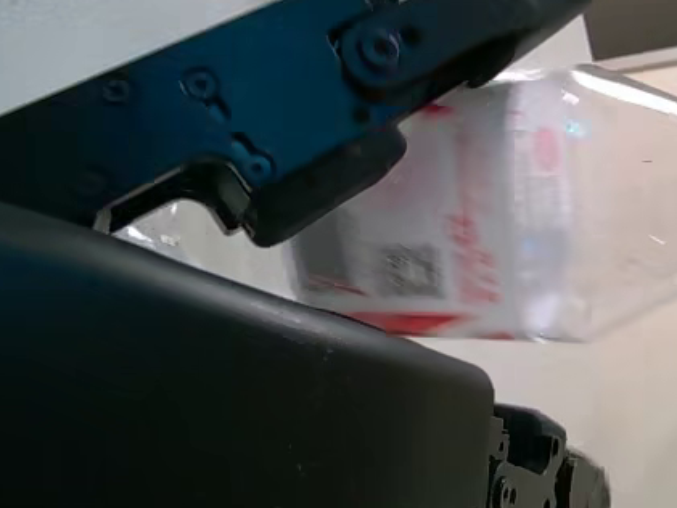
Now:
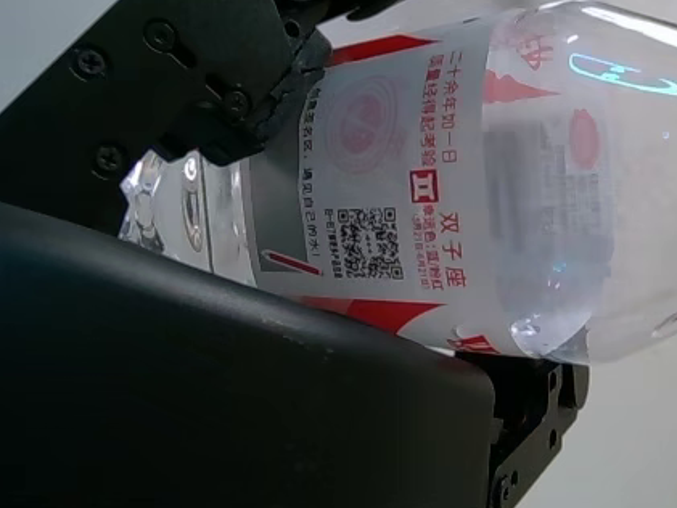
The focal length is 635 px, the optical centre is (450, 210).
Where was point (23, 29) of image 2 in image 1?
out of view
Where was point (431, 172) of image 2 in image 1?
moved
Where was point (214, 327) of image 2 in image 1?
on the gripper
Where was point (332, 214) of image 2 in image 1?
moved
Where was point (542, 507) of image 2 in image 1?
out of view
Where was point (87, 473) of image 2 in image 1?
on the gripper
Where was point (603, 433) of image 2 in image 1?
out of view
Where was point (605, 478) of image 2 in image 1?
out of view
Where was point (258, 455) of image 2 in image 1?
on the gripper
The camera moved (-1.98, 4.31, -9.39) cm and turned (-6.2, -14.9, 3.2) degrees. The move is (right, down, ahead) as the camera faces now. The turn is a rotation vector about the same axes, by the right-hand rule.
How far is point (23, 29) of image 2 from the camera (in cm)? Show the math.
Match in image 1: out of view, so can't triangulate
Estimated depth ≈ 16.2 cm
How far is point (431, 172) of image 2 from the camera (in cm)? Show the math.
Match in image 1: it moved, so can't triangulate
Estimated depth ≈ 9.0 cm
